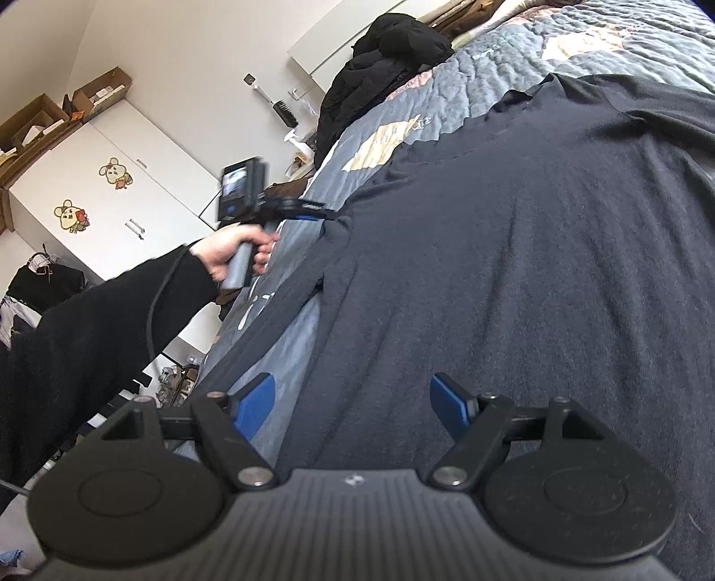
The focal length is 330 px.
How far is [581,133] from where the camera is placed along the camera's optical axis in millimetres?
261

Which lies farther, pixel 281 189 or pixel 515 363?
pixel 281 189

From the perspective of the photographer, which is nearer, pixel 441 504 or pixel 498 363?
pixel 441 504

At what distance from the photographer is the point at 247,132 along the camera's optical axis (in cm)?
189.0

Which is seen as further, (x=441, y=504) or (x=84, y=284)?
(x=84, y=284)

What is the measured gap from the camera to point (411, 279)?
0.316 metres

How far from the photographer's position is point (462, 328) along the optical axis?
244mm

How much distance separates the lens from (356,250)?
42.1 cm

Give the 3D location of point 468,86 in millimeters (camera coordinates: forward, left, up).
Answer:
(592, -254, 472)

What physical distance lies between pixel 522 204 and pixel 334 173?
1.944 feet

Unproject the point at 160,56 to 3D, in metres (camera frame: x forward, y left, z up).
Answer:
(1.450, 1.257, 1.586)

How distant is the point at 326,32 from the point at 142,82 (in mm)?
1419

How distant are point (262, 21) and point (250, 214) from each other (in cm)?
167.0

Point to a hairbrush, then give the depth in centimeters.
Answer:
[282, 110], 167.9 centimeters

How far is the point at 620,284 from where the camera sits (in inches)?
6.38

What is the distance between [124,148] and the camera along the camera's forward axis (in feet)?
5.491

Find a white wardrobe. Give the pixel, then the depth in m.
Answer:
[112,210], 1.560 m

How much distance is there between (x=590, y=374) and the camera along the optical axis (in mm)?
150

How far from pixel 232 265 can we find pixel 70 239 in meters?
1.698
